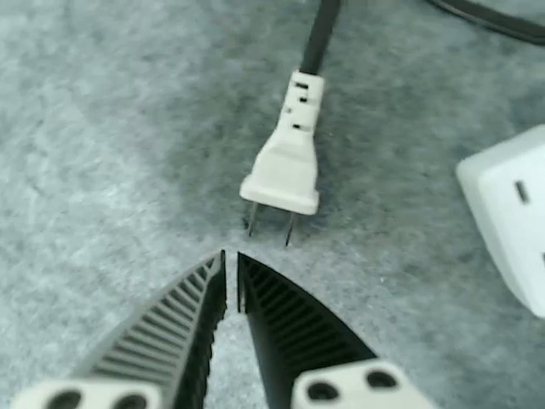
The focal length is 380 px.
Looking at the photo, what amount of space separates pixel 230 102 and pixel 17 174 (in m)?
0.08

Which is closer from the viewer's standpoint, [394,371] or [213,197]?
[394,371]

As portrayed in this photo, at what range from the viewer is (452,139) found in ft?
0.36

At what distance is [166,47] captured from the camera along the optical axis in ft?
0.36

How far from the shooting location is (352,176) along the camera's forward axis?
11.8cm

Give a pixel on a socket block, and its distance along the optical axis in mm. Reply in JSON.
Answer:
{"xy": [512, 214], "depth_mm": 111}

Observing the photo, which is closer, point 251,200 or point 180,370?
point 180,370

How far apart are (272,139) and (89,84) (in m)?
0.06

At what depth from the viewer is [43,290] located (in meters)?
0.14

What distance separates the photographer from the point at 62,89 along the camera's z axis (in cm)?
11.8

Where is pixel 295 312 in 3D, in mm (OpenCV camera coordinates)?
(6, 27, 94)

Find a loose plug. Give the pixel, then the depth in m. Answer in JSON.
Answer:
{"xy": [286, 169], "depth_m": 0.110}

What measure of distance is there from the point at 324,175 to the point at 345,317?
0.168ft

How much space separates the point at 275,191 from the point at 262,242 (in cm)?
2.3

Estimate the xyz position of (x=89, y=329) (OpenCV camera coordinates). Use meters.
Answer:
(-0.067, 0.047, 0.145)

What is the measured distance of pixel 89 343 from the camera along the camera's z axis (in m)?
0.15

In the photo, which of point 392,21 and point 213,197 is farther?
point 213,197

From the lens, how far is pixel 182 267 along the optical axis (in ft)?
0.44

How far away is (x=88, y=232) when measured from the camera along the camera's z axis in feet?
0.43
